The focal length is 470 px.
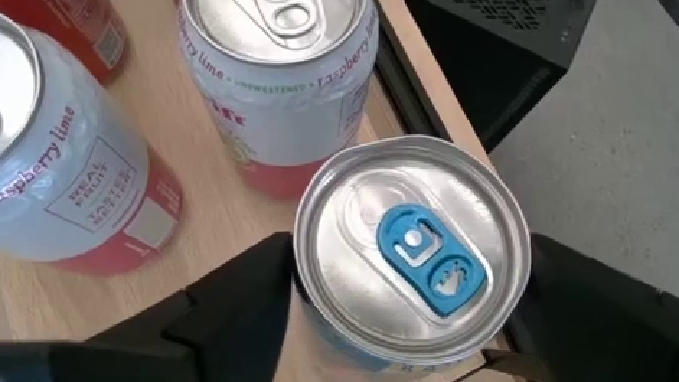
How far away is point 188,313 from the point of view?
2.67 inches

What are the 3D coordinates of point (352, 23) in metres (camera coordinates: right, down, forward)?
(0.004, -0.050, 0.137)

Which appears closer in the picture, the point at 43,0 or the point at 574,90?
the point at 43,0

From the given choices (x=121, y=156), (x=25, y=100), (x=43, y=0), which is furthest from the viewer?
(x=43, y=0)

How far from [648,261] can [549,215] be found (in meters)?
0.274

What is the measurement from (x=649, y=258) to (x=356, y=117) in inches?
50.74

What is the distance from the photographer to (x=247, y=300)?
7.6 centimetres

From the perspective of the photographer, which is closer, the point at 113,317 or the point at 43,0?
the point at 43,0

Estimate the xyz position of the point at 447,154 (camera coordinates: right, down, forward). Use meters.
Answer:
(0.024, -0.008, 0.103)

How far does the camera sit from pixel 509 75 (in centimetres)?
72.6

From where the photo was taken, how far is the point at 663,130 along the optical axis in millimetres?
1302

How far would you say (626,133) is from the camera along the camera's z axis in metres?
1.294

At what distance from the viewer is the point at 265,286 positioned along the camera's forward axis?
0.278 feet

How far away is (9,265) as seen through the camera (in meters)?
0.231

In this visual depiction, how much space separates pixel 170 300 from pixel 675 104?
65.25 inches

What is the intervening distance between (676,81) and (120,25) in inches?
63.97

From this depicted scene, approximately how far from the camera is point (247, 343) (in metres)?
0.077

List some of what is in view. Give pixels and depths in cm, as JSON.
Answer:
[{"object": "canned beverage", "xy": [413, 251], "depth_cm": 9.4}]
